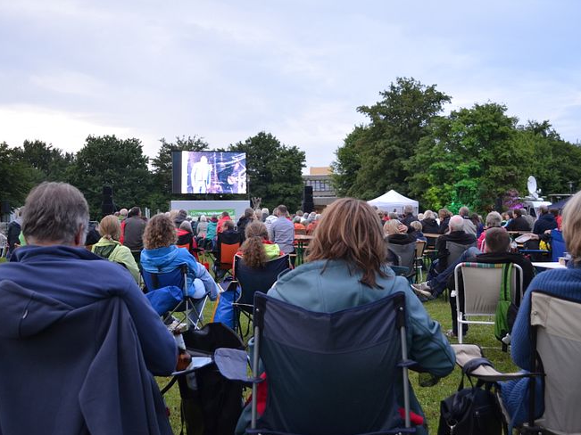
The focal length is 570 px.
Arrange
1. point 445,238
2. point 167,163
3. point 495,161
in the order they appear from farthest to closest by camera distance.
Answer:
point 167,163, point 495,161, point 445,238

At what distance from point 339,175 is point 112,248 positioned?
49286 millimetres

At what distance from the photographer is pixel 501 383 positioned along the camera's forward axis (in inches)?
104

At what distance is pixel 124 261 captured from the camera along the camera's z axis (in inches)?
219

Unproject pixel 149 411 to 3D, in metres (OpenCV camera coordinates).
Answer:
(-0.46, 0.63, 1.87)

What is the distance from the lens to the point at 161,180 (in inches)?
2234

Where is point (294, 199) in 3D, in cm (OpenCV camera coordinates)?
(36, -180, 5654)

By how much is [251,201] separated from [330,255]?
52.5 m

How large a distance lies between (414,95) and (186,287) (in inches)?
1626

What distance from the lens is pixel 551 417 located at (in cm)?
229

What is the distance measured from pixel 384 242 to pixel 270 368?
0.68 m

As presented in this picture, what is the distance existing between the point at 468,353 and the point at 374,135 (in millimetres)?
44252

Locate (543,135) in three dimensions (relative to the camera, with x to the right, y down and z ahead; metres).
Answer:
(29.64, -9.58, 66.89)

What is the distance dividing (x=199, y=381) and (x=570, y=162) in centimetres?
6214

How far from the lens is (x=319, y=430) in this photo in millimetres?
2107

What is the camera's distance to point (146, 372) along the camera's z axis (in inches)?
73.8

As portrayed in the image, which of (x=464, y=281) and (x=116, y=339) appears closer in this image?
(x=116, y=339)

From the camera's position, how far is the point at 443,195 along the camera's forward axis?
128ft

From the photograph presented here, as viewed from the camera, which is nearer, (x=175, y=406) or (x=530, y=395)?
(x=530, y=395)

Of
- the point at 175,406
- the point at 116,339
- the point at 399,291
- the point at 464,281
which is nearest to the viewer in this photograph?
the point at 116,339

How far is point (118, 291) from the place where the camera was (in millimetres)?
1817

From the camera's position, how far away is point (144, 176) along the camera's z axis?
5525cm

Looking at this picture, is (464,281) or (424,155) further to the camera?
(424,155)
